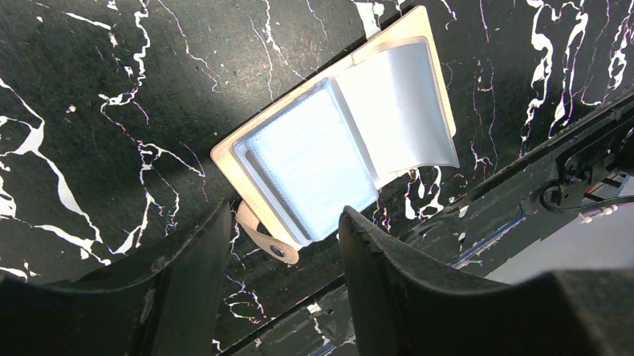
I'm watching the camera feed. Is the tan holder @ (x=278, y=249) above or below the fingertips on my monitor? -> below
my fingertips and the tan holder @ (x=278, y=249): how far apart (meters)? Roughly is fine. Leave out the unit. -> 0.08
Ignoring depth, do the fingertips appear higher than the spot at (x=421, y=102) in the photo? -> no
